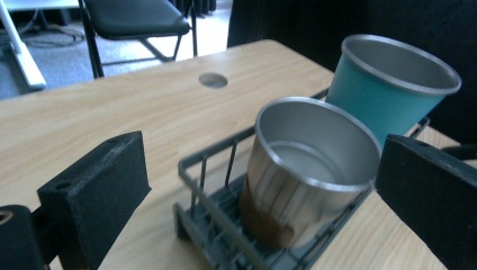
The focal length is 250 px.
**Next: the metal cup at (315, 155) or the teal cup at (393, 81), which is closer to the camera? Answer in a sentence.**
Between the metal cup at (315, 155) and the teal cup at (393, 81), the one closer to the camera is the teal cup.

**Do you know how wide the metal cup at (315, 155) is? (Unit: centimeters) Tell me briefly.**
Measured across, the metal cup at (315, 155) comes to 6.5 centimeters.

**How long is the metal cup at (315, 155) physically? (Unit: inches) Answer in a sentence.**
The longest visible dimension of the metal cup at (315, 155) is 4.0 inches.

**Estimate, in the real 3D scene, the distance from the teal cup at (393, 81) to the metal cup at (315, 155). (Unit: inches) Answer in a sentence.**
The 3D distance between the teal cup at (393, 81) and the metal cup at (315, 155) comes to 2.8 inches.

